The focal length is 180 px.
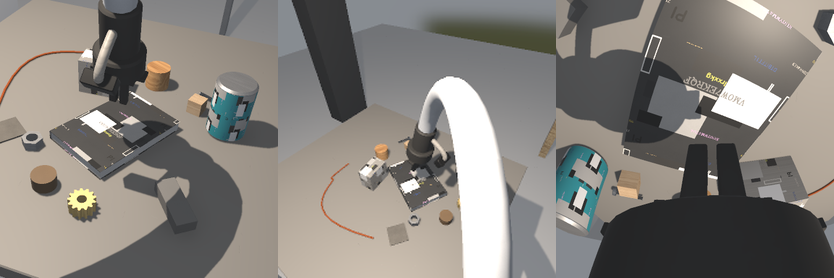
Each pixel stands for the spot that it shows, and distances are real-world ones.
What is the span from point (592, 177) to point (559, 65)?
143 mm

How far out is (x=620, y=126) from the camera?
200mm

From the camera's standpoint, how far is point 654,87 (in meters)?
0.15

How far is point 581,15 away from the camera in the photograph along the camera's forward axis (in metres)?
0.11

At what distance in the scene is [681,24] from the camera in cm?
11.3

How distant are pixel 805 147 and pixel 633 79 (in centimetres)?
23.7

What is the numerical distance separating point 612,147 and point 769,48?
0.22 meters

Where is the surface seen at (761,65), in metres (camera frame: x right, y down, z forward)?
(0.054, -0.061, 0.133)

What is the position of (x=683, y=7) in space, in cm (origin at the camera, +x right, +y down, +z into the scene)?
(-1.0, -9.4, 10.4)

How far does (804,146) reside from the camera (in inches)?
8.68

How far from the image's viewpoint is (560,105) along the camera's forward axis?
0.583 ft

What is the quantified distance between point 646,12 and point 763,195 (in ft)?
0.74

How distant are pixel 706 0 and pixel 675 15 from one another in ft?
0.08

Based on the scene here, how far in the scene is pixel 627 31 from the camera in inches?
5.12

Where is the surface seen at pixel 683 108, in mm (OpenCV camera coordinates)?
(-11, -29, 163)

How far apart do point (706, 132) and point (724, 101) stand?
0.131 feet

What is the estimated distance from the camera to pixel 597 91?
169mm

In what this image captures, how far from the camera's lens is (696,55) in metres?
0.13
